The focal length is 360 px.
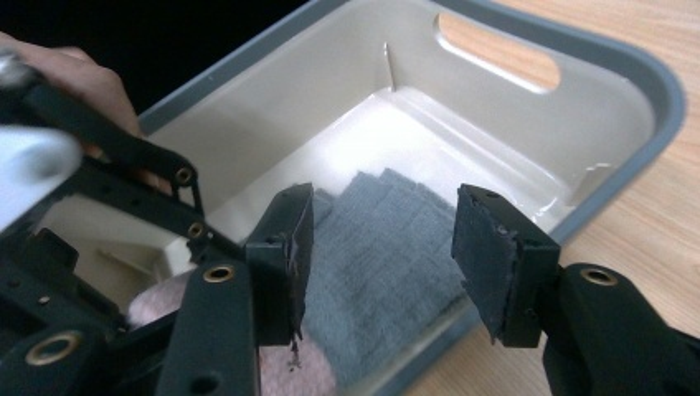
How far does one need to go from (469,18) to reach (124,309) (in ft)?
0.849

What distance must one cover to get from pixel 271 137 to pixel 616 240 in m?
0.218

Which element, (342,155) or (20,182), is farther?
(342,155)

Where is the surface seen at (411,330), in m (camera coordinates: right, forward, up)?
(0.032, 0.186, -0.069)

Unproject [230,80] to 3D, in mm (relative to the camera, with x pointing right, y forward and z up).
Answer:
(-72, 217, 71)

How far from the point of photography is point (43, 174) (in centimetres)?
11.1

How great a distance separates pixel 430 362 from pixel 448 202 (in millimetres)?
133

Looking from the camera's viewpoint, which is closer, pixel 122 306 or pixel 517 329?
pixel 517 329

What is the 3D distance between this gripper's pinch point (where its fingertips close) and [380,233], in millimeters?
103

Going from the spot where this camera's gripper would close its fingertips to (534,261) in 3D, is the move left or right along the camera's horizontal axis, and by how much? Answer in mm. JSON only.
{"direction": "right", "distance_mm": 28}

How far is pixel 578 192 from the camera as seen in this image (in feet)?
0.623

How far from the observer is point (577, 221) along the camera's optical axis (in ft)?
0.363

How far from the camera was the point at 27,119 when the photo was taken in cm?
10.9

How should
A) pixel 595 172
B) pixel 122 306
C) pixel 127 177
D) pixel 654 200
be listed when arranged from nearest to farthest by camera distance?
pixel 127 177, pixel 595 172, pixel 654 200, pixel 122 306

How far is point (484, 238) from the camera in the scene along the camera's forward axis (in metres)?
0.087

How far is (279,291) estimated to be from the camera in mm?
71

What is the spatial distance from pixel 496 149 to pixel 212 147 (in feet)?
0.606

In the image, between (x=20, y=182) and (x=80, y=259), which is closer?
(x=20, y=182)

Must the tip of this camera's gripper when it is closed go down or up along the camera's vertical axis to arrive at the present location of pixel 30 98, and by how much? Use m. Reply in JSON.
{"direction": "up", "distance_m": 0.036}

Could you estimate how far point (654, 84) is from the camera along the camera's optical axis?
133mm

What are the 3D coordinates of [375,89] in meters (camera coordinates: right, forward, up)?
(0.021, 0.285, 0.086)

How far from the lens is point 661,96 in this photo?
0.130 meters

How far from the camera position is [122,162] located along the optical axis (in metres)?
0.124

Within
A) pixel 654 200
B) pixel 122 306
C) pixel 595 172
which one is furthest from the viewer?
pixel 122 306

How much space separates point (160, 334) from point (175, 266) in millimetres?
205

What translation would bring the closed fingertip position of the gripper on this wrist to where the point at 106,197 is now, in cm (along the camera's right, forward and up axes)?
(-9.4, 1.2, 0.7)

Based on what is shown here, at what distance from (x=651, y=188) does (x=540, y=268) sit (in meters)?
0.182
